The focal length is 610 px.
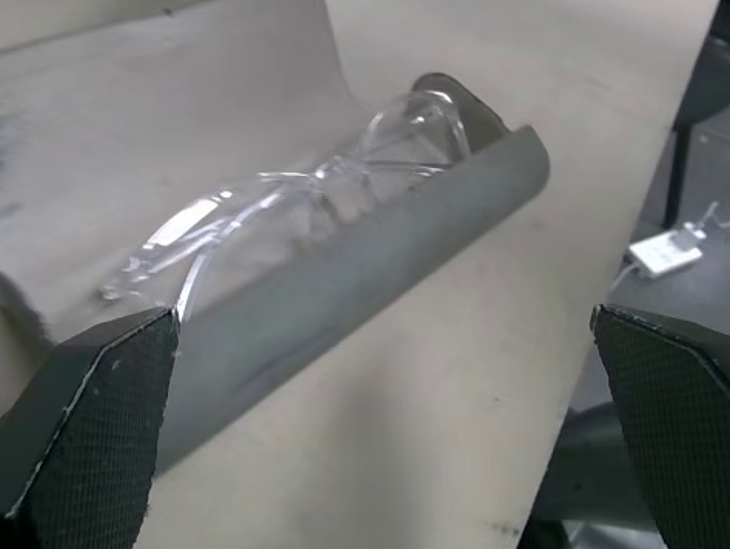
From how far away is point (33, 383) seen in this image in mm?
68

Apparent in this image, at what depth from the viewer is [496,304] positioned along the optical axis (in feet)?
0.613

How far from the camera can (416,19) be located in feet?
1.000

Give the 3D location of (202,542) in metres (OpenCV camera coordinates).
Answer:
(-0.034, 0.056, 0.123)

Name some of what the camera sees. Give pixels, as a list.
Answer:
- clear glasses (302, 187)

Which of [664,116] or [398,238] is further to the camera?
[664,116]

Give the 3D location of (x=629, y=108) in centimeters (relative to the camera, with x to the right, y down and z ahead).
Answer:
(12.4, -7.8, 29.0)

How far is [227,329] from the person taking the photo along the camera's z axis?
130 mm

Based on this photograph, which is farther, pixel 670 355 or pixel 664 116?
pixel 664 116

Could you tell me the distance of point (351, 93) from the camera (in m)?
0.245

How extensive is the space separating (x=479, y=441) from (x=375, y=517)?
0.035m

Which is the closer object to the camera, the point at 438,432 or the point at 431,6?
the point at 438,432

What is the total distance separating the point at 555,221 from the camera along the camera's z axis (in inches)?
8.64

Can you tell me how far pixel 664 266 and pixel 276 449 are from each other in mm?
1409

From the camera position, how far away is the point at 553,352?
0.587 feet

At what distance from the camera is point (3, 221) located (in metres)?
0.160

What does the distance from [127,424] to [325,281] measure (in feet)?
0.253

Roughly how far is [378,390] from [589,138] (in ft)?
0.550
